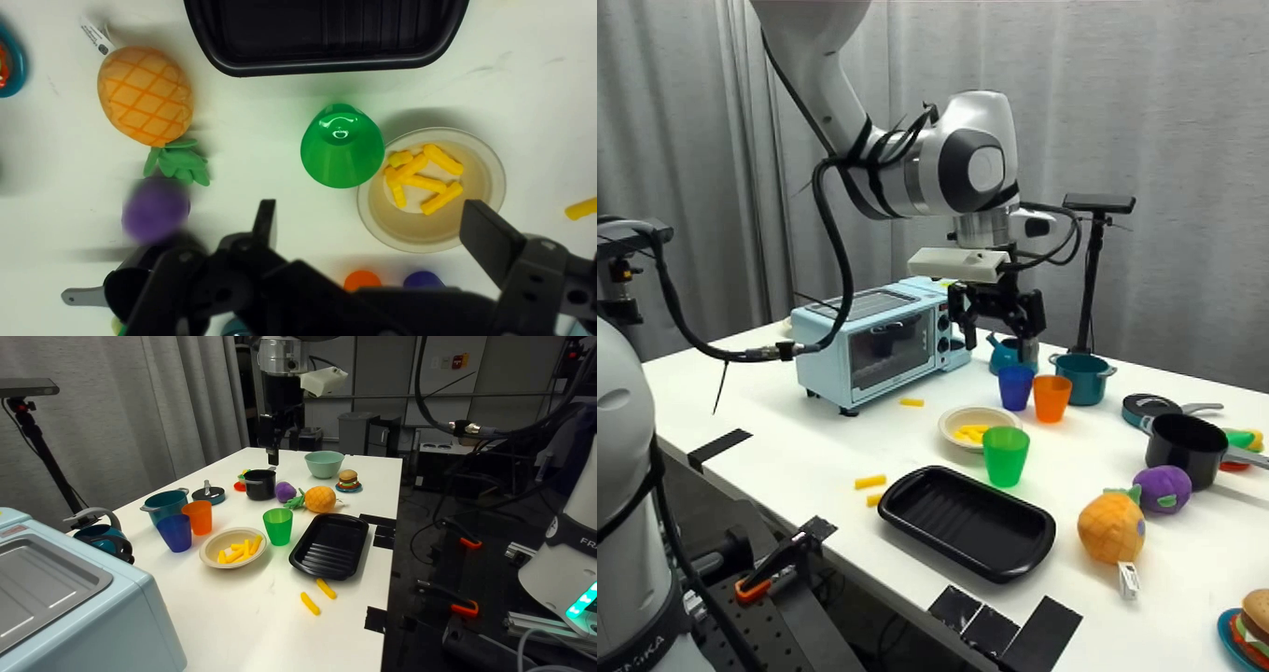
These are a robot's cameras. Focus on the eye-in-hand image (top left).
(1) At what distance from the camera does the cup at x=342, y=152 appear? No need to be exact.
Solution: about 0.33 meters
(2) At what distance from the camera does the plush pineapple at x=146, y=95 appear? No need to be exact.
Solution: about 0.32 meters
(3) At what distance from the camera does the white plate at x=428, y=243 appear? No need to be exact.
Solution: about 0.42 meters
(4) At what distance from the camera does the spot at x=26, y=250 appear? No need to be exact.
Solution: about 0.50 meters
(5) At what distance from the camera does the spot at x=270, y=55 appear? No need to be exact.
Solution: about 0.35 meters
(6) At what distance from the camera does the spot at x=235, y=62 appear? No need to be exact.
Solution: about 0.34 meters
